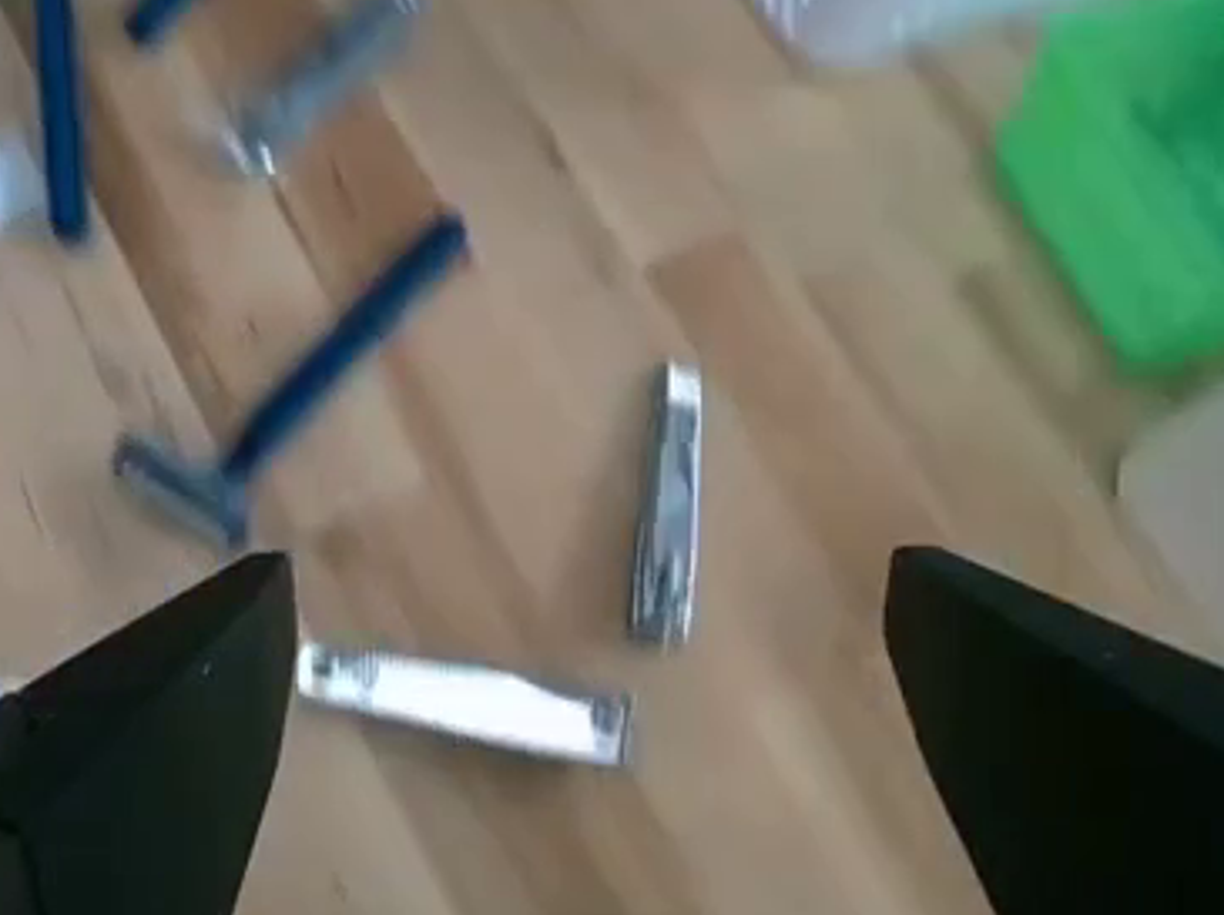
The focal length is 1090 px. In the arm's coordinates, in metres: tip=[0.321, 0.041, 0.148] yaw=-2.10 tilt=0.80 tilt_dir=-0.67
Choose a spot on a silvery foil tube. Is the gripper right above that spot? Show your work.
Silvery foil tube: at (370, 31)
Where the gripper would land: (457, 767)
Gap right in the image ≈ -0.033 m
Gap up in the image ≈ 0.208 m
Image right, in the arm's axes = (cos(yaw), sin(yaw)) = (cos(-2.10), sin(-2.10)) = (-0.505, -0.863)
Image up, in the arm's axes = (-sin(yaw), cos(yaw)) = (0.863, -0.505)
Move = gap right × image right + gap up × image up = -0.033 × (-0.505, -0.863) + 0.208 × (0.863, -0.505) = (0.196, -0.077) m
Goal = tip + move = (0.321, 0.041) + (0.196, -0.077) = (0.517, -0.036) m
Distance to move = √(0.196² + (-0.077)²) = 0.211 m
Lined up (within 0.02 m)? 0.211 ≥ 0.02, so no
